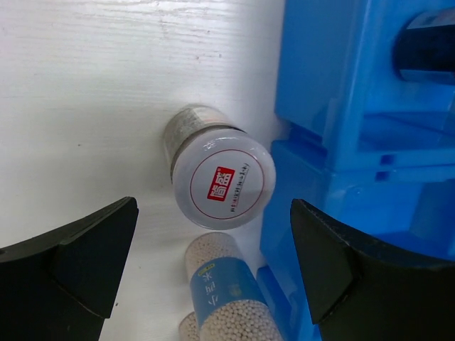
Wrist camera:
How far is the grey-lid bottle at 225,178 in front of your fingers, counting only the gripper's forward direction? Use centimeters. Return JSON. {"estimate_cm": 1.7}
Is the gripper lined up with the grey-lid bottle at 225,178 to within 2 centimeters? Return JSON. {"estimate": true}
